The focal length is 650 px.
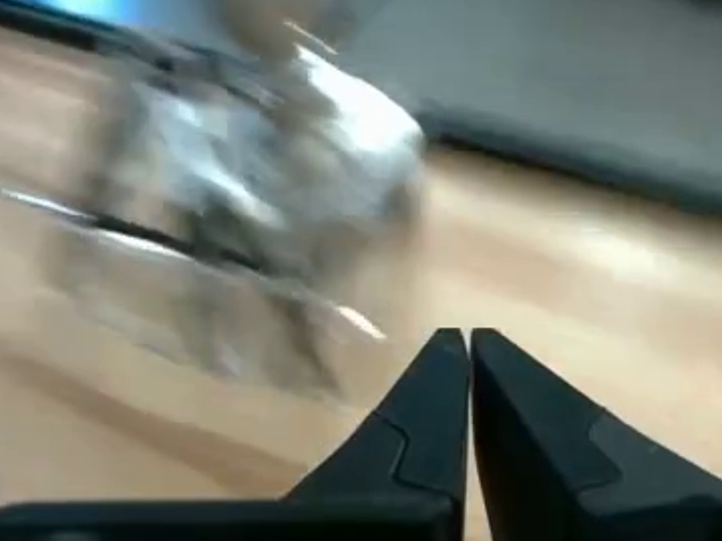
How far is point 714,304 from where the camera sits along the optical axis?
1.056 feet

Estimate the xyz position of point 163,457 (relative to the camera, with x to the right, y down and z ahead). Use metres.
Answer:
(-0.085, 0.081, 0.295)

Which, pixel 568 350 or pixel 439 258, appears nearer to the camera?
pixel 568 350

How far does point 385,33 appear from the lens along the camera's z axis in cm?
226.8

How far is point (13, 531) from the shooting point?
3.5 centimetres

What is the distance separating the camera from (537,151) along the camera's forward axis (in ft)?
1.300

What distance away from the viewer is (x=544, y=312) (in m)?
0.329

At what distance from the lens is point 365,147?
35.8 centimetres

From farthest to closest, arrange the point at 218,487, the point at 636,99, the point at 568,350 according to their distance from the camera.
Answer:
the point at 636,99, the point at 568,350, the point at 218,487

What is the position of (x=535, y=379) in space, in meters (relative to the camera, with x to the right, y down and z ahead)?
(0.023, 0.014, 0.083)

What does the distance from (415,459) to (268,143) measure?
294 mm

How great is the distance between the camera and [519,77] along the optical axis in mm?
2027

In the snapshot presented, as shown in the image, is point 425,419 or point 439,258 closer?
point 425,419

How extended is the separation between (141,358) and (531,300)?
19.8 cm

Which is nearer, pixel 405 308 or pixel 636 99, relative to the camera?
pixel 405 308

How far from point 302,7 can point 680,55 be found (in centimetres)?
217.2

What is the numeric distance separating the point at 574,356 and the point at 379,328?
9.7cm

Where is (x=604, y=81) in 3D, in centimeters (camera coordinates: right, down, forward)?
(77.1, -59.9, 199.0)

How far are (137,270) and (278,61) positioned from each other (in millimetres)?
119

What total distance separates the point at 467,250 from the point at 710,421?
0.490ft

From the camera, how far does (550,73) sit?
80.12 inches

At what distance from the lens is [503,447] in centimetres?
8.1

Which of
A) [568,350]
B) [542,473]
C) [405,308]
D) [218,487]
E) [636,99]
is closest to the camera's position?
[542,473]
